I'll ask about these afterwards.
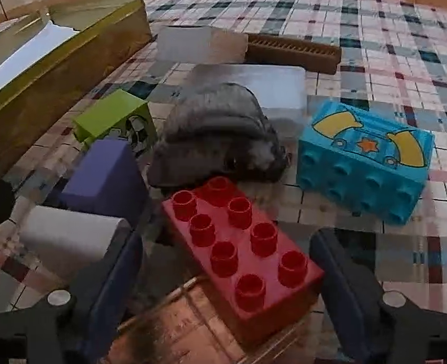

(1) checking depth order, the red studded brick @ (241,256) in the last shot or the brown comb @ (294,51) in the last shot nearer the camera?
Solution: the red studded brick
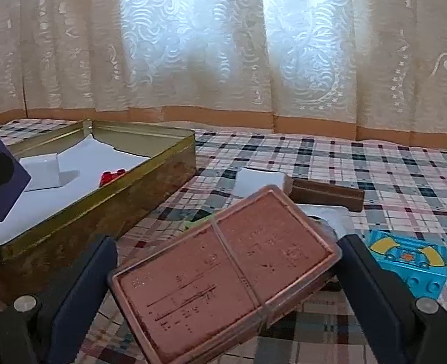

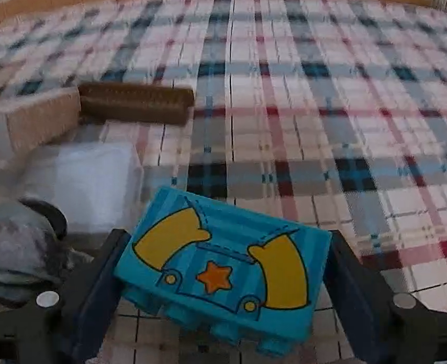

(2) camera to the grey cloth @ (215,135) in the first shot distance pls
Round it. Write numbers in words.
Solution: fourteen centimetres
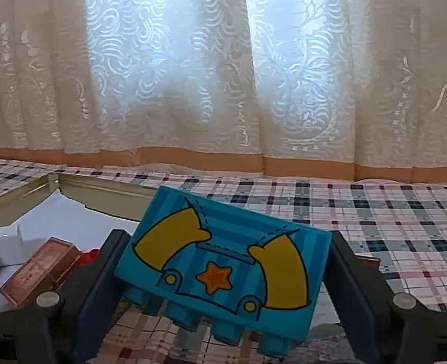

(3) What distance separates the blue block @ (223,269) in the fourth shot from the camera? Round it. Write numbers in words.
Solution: nine centimetres
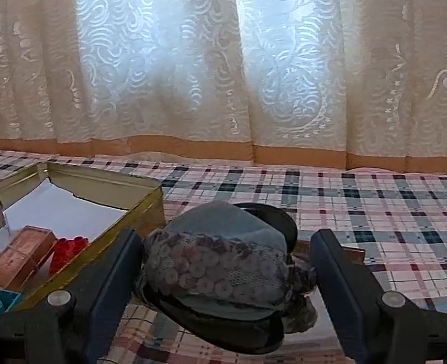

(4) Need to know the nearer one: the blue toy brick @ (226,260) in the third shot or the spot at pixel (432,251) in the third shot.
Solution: the blue toy brick @ (226,260) in the third shot
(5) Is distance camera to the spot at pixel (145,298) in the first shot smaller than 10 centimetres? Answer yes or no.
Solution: no
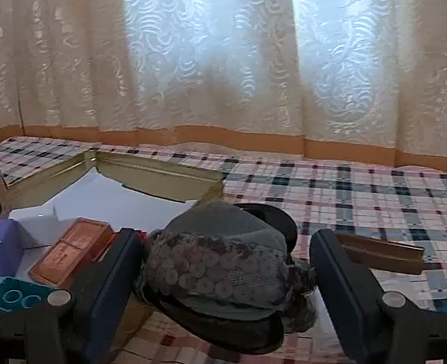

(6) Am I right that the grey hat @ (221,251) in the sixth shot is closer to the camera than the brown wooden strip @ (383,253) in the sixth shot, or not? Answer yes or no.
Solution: yes
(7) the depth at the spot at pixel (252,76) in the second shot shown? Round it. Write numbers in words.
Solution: fifty-three centimetres
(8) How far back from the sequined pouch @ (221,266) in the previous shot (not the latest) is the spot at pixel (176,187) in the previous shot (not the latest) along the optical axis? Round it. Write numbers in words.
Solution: thirty-five centimetres
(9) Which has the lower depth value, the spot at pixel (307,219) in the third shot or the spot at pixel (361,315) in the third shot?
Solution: the spot at pixel (361,315) in the third shot
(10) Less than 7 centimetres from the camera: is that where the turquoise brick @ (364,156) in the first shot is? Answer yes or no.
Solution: no
